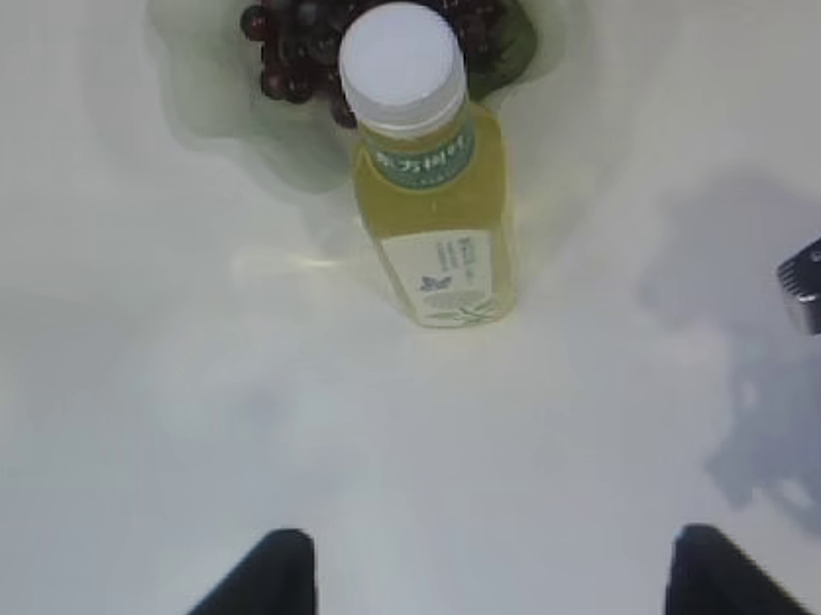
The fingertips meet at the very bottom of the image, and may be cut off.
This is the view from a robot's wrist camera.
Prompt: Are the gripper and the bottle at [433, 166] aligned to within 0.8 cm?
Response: No.

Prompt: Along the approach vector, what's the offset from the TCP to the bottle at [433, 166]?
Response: Roughly 24.2 cm.

